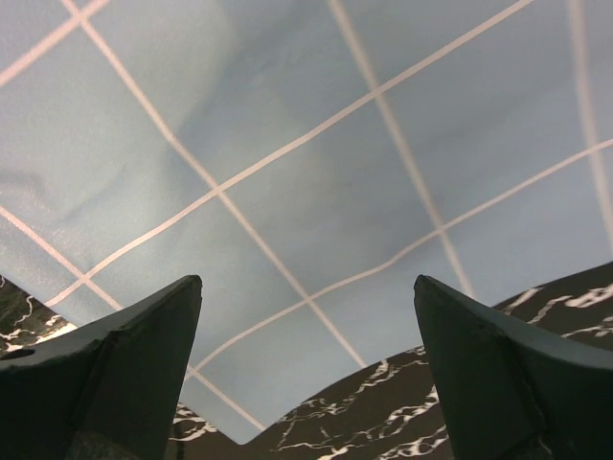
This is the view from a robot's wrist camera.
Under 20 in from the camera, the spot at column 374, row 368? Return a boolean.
true
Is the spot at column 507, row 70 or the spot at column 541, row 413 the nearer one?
the spot at column 541, row 413
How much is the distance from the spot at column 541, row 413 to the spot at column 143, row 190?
around 6.5 in
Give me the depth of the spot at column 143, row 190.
around 6.7 in
